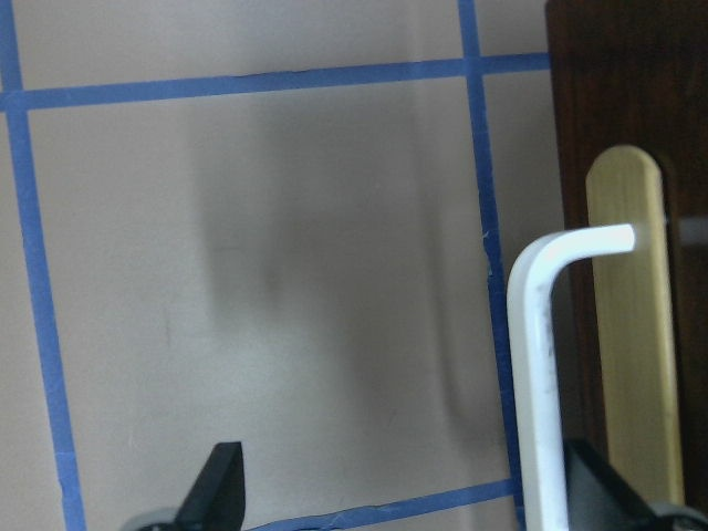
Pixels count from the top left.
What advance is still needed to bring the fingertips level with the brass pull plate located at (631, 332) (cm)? 1.7
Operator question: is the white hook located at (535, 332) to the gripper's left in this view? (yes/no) no
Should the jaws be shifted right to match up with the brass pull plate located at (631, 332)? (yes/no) yes
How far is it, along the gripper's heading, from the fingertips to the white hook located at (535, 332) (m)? 0.008
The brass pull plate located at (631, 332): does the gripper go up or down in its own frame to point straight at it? up
